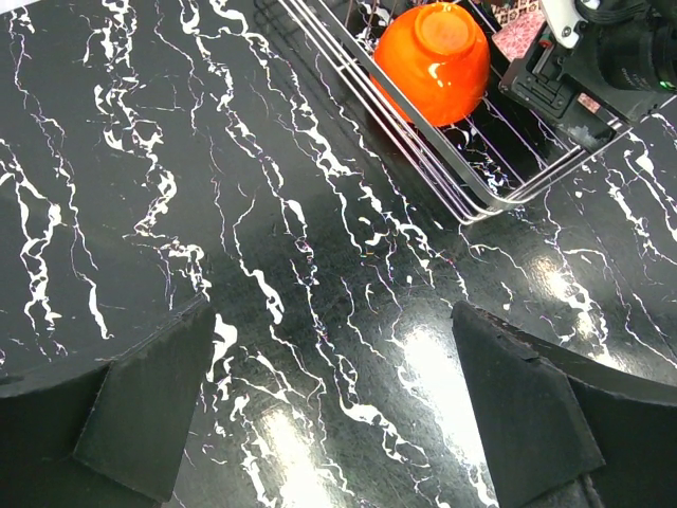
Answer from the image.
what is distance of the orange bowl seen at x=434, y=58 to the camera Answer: 13.3 inches
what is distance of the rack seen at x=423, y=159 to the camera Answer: 15.7 inches
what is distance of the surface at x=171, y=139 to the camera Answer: 15.9 inches
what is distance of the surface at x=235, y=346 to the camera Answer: 14.0 inches
